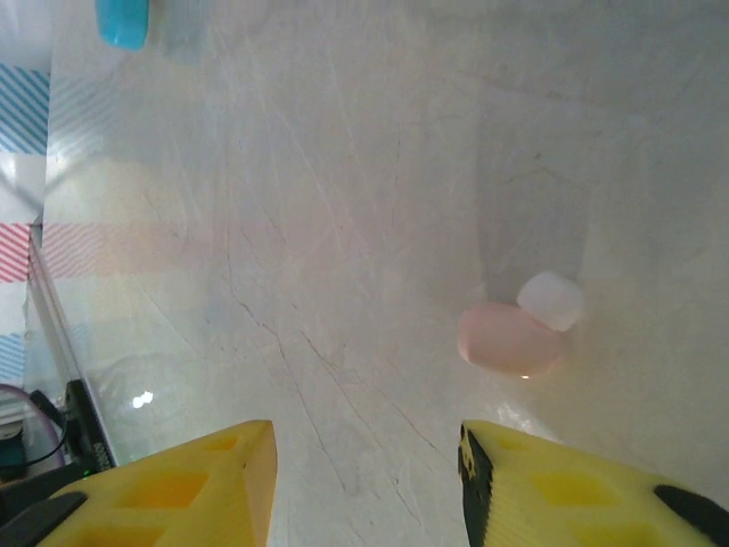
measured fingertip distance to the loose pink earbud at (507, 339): 4.0 centimeters
